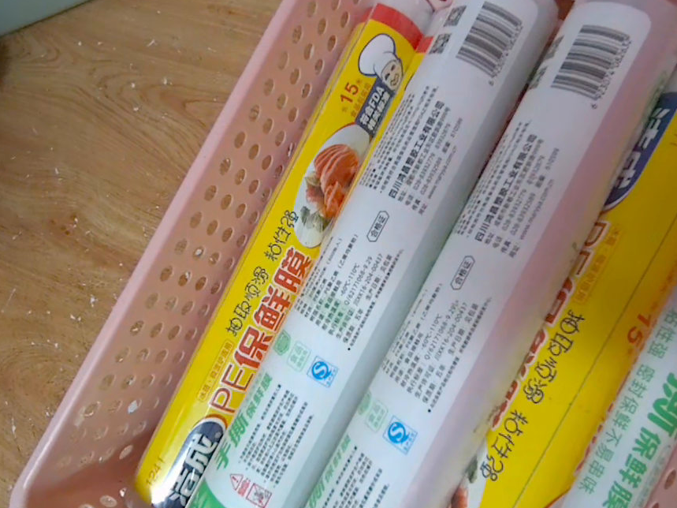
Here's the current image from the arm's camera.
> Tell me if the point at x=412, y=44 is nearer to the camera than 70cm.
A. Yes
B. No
A
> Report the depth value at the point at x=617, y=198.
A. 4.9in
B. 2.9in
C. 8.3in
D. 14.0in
C
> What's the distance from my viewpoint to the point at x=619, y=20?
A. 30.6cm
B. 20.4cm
B
